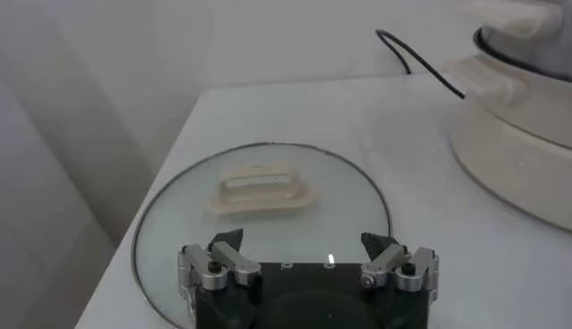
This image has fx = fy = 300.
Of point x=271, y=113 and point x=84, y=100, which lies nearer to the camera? Point x=271, y=113
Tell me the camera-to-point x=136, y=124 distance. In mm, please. 652 mm
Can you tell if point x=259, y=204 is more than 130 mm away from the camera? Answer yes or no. Yes
